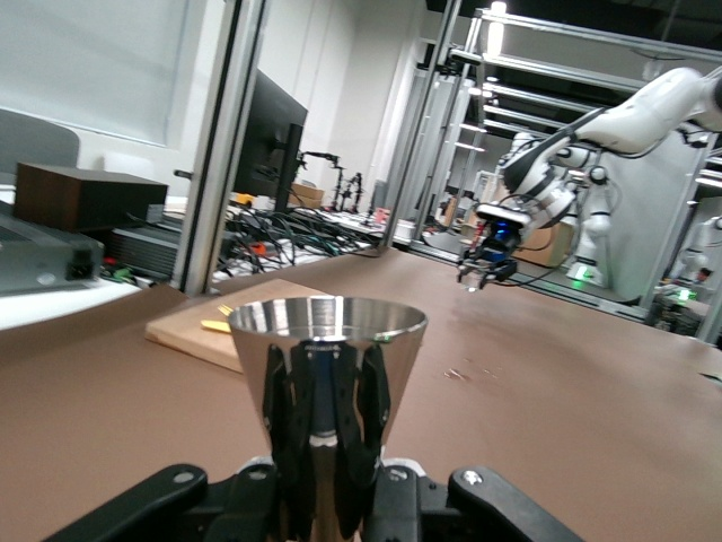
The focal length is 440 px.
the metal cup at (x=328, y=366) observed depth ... 9.3 cm
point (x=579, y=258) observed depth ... 280.4 cm
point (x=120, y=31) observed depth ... 247.5 cm
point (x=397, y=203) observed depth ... 174.1 cm
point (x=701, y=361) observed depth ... 113.2 cm
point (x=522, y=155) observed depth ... 100.3 cm
